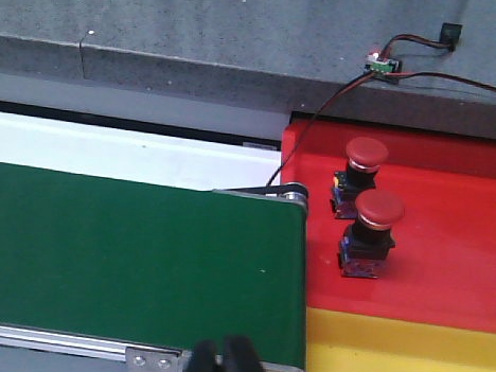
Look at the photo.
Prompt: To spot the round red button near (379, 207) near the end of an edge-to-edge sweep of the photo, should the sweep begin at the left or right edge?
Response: left

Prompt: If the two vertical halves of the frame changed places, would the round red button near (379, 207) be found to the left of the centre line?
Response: yes

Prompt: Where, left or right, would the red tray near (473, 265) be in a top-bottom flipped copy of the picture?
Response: right

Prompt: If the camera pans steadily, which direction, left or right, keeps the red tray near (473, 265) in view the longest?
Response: right

